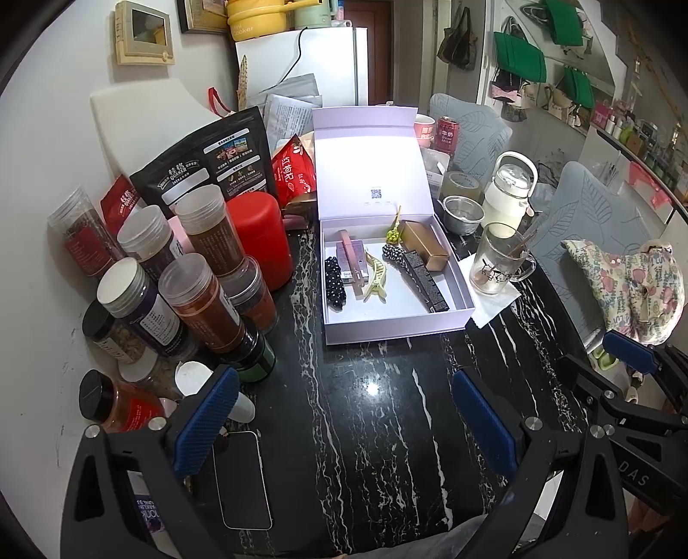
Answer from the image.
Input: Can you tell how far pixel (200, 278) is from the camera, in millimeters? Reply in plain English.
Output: The depth of pixel (200, 278) is 222 mm.
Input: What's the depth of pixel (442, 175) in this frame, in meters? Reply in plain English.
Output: The z-distance from the camera to pixel (442, 175) is 0.547 m.
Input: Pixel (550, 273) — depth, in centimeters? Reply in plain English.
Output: From the viewpoint of this photo, pixel (550, 273) is 55.2 cm away.
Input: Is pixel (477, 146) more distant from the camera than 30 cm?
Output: yes
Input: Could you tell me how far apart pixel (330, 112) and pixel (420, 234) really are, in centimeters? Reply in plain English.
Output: Pixel (330, 112) and pixel (420, 234) are 30.8 cm apart.
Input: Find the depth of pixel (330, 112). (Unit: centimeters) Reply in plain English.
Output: From the viewpoint of this photo, pixel (330, 112) is 44.8 cm away.
